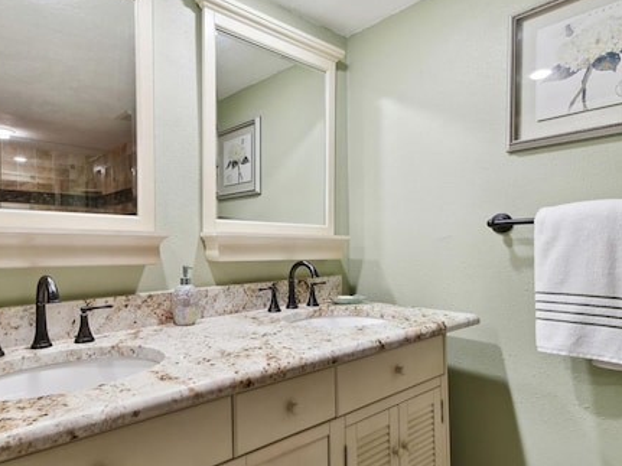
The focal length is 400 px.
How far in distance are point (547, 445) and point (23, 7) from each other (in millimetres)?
2079

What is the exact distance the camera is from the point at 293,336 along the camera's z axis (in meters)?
1.10

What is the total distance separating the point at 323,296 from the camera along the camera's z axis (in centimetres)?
181

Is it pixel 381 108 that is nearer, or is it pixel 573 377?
pixel 573 377

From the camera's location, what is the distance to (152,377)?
2.42ft

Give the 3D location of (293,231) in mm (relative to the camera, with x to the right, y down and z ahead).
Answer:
(-84, -5, 1711)

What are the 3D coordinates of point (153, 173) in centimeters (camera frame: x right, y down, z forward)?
(-52, -19, 127)

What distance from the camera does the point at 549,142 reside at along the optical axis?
56.8 inches

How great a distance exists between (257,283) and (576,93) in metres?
1.23

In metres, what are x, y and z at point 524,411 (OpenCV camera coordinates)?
(0.72, 0.61, 1.47)

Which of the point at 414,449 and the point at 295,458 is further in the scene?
the point at 414,449

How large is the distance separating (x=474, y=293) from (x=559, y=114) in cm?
66

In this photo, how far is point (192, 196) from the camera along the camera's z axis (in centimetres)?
139

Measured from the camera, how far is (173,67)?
4.46ft

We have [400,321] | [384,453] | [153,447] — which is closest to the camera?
[153,447]

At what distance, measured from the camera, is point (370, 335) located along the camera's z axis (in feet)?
3.65

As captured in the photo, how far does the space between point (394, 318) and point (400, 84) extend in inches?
39.6

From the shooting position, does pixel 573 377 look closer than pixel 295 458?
No

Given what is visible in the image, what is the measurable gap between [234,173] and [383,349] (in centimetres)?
84

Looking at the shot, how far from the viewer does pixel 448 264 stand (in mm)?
1659

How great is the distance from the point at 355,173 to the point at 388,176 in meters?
0.18

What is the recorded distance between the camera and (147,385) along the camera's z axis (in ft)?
2.26

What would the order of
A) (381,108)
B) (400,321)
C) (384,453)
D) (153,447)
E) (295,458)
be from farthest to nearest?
(381,108) > (400,321) > (384,453) > (295,458) > (153,447)
